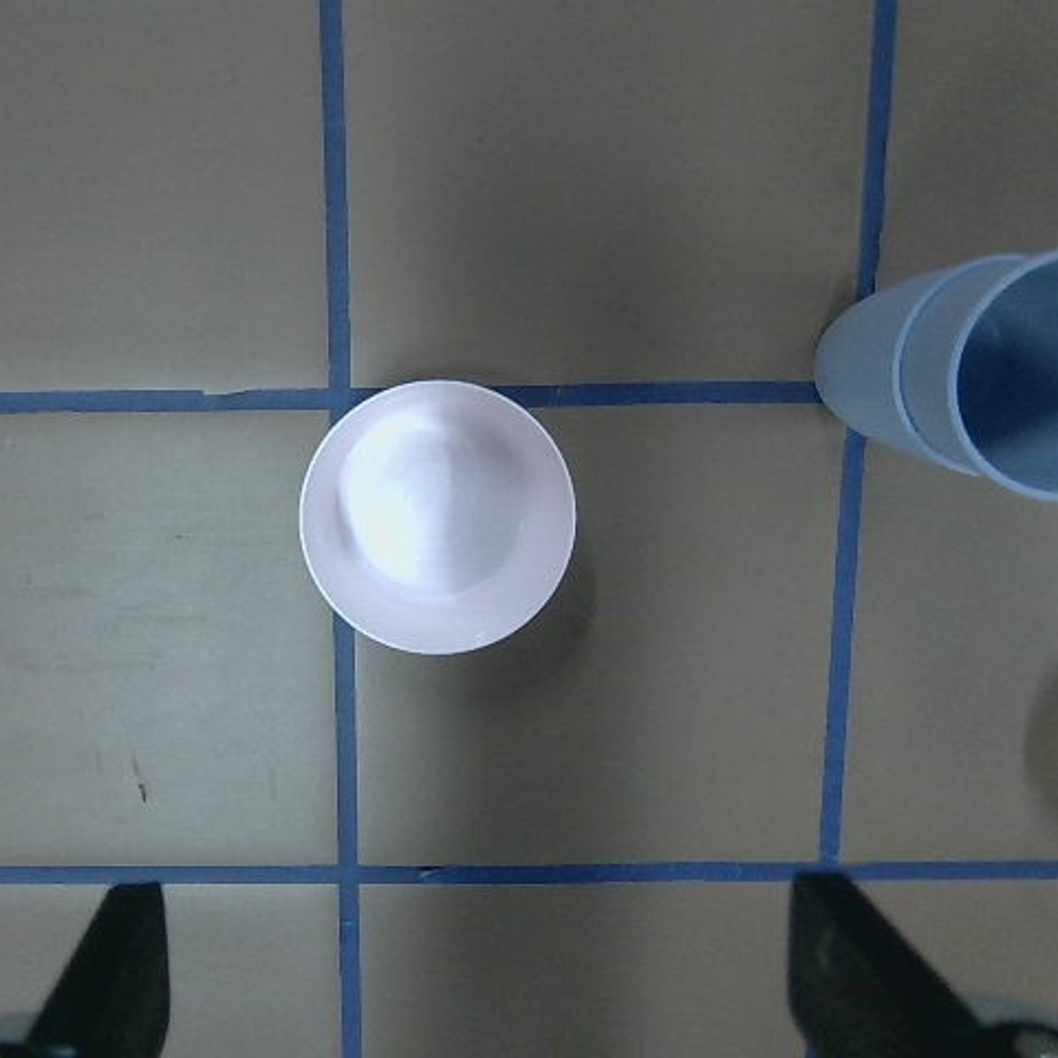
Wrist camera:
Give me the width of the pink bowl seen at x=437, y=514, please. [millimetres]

Roughly 119 mm

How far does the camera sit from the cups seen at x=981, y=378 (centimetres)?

Roughly 43.1 cm

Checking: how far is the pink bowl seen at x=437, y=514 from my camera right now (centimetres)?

Roughly 48.1 cm

